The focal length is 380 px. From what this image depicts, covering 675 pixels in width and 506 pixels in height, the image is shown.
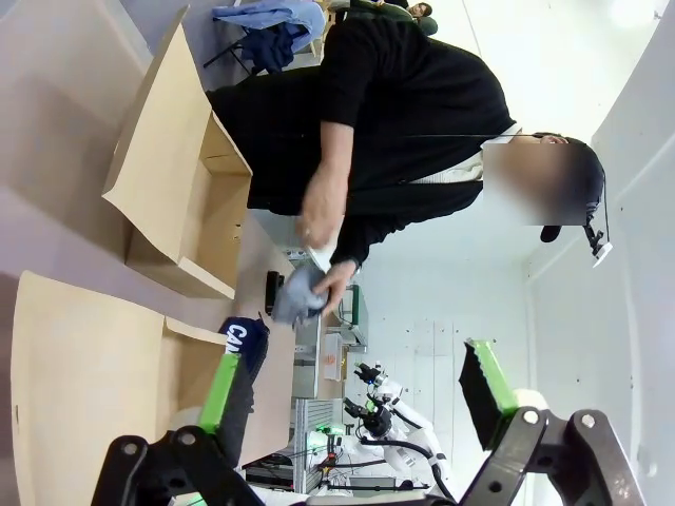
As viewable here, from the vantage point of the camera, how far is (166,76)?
33.3cm

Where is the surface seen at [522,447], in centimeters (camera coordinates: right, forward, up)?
(4.5, 7.8, -4.6)

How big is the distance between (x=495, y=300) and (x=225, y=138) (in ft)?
11.887

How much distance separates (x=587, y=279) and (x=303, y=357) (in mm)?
2138

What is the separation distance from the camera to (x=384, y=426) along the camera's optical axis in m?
1.115

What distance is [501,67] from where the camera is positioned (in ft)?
7.421

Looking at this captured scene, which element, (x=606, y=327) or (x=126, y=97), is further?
(x=606, y=327)

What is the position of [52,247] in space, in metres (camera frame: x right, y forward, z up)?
(-0.303, 0.328, 0.012)

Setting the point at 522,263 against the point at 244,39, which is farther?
the point at 522,263

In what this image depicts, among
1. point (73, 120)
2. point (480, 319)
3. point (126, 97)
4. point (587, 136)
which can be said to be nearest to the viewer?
point (73, 120)

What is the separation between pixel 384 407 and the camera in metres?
1.148

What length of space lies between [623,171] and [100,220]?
2740mm

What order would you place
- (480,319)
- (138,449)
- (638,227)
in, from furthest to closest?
(480,319) → (638,227) → (138,449)

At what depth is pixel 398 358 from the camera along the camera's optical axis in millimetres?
3662

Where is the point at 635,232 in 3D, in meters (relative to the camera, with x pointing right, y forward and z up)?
(1.844, 1.855, 0.162)

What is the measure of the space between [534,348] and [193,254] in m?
3.558

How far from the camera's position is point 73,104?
1.118 feet

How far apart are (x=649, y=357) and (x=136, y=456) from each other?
241.4cm

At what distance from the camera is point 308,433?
203.5 centimetres

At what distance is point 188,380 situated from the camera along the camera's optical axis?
1.899 feet

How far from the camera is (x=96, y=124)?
38.5 centimetres

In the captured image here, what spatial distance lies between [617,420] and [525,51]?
97.00 inches

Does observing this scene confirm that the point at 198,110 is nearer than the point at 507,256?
Yes
